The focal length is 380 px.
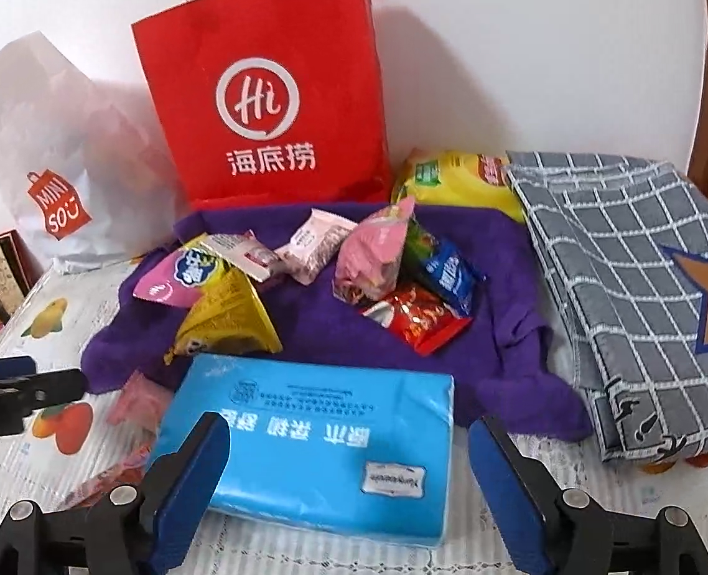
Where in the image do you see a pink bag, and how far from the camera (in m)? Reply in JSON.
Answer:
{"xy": [374, 256], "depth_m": 0.252}

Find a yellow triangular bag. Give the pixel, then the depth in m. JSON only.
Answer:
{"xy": [228, 321], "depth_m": 0.257}

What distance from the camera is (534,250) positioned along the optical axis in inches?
13.00

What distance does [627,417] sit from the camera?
169mm

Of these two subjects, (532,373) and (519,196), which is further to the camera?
(519,196)

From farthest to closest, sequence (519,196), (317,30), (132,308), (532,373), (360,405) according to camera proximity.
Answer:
(519,196)
(132,308)
(317,30)
(532,373)
(360,405)

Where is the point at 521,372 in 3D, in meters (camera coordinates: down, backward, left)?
(0.050, -0.212, -0.101)

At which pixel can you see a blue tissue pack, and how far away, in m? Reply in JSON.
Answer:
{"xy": [321, 442], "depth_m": 0.165}

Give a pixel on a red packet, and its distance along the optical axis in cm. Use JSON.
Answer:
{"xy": [419, 321], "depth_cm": 26.7}

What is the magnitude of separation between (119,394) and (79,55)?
0.49 metres

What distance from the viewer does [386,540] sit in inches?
5.66

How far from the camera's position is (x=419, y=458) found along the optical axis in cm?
15.6

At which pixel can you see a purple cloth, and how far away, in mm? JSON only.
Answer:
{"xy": [315, 331], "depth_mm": 295}

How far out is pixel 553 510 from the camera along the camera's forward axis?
6.5 centimetres

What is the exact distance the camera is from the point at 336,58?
0.28 metres

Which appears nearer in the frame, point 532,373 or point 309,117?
point 532,373

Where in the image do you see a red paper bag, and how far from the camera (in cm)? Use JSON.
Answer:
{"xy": [265, 94], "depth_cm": 31.6}

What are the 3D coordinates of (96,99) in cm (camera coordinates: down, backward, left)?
(-22.1, -32.5, 28.8)

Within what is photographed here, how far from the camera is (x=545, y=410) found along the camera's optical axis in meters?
0.20

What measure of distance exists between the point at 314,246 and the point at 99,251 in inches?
11.19

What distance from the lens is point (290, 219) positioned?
39.0cm

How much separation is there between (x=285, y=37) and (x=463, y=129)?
24.5 cm

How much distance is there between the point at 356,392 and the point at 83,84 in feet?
1.42
